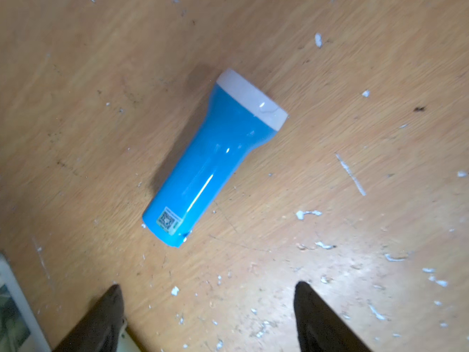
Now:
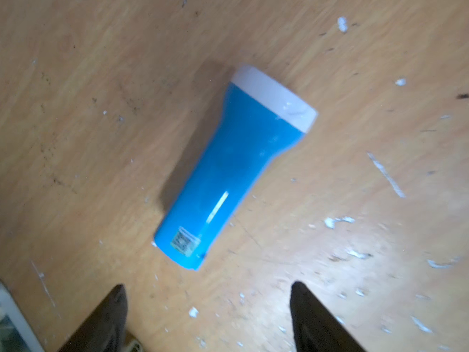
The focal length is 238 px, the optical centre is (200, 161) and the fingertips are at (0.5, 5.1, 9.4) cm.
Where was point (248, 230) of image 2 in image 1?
[228, 218]
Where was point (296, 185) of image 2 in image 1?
[272, 179]
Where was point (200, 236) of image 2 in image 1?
[183, 216]
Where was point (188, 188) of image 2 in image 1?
[175, 173]
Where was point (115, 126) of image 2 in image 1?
[116, 117]
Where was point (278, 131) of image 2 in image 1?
[254, 128]
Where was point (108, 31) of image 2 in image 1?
[115, 32]
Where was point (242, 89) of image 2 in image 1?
[224, 89]
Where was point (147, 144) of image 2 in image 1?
[143, 134]
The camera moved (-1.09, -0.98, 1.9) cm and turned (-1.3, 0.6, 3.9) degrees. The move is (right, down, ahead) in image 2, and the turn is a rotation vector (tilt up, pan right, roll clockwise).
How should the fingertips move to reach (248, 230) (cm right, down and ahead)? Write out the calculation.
In image 1: (228, 218)
Lens distortion: small
With the camera's turn undone = (228, 218) rotated by (1.3, -0.6, -3.9) degrees = (229, 210)
Disparity in y = 210 - 230 = -20 px
Pixels from centre = 210 - 161 = 49 px
Depth = (focal length * move down - pixels from centre * move ahead) / disparity = (238 * (-0.98) - 49 * 1.9) / (-20) = (-233.24 - 93.1) / (-20) = -326.34 / (-20) = 16.3 cm
Right of the camera ~ 3.3 cm
Down from the camera ~ 4.4 cm
Offset = (right, down, depth) - fingertips = (3.3, 4.4, 16.3) - (0.5, 5.1, 9.4) = (2.8, -0.7, 6.9) cm
If I closed now, would that point be between the fingertips? no
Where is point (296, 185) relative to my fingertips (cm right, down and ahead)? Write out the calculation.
In image 1: (272, 179)
Lens distortion: small
With the camera's turn undone = (272, 179) rotated by (1.3, -0.6, -3.9) degrees = (270, 169)
Disparity in x = 270 - 296 = -26 px
Pixels from centre = 270 - 200 = 70 px
Depth = (focal length * move right - pixels from centre * move ahead) / disparity = (238 * (-1.09) - 70 * 1.9) / (-26) = (-259.42 - 133) / (-26) = -392.42 / (-26) = 15.1 cm
Right of the camera = (x - centre x) * depth / focal length = (296 - 200) * 15.1 / 238 = 6.1 cm
Down from the camera = (y - centre y) * depth / focal length = (185 - 161) * 15.1 / 238 = 1.5 cm
Offset = (right, down, depth) - fingertips = (6.1, 1.5, 15.1) - (0.5, 5.1, 9.4) = (5.6, -3.6, 5.7) cm
If I closed now, would that point be between the fingertips? no
